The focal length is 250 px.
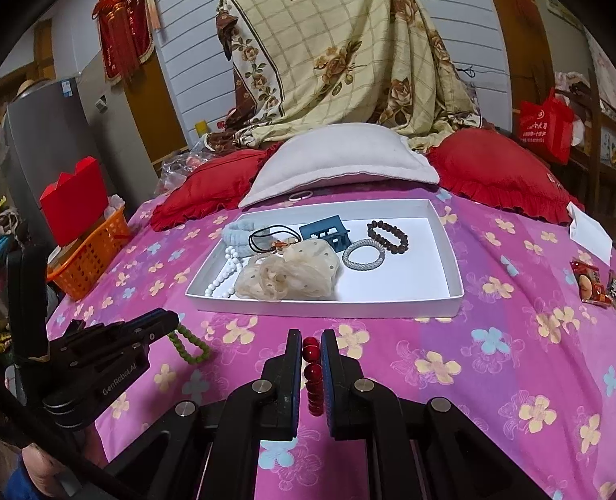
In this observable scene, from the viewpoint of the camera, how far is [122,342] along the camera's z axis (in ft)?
0.425

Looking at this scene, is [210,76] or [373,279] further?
[210,76]

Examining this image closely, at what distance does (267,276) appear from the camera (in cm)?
25.4

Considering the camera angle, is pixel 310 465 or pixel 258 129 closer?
pixel 310 465

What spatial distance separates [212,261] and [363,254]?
0.752 feet

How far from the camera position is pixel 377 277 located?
0.979 ft

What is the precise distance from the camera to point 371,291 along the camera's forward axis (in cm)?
28.2

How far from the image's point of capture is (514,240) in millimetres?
289

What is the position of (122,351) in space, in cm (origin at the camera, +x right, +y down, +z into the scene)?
(-12.2, 6.3, 11.8)

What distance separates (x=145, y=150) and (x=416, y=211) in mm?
1625

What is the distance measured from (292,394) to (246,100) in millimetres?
1151

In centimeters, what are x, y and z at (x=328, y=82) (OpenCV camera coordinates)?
(8.1, -68.2, 83.7)

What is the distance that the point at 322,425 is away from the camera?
17.0cm

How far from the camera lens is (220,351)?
0.256 meters

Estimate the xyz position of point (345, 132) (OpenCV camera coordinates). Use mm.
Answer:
(87, -274, 525)

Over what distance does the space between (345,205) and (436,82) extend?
846 mm

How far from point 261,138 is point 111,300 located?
756 millimetres

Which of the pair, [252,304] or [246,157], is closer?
[252,304]

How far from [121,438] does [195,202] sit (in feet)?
1.856

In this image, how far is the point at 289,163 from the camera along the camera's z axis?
519 millimetres

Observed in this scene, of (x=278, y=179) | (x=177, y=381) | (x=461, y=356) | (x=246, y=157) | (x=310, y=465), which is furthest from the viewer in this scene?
(x=246, y=157)

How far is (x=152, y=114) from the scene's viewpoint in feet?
3.631

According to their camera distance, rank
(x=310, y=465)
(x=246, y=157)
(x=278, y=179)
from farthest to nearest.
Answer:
(x=246, y=157), (x=278, y=179), (x=310, y=465)
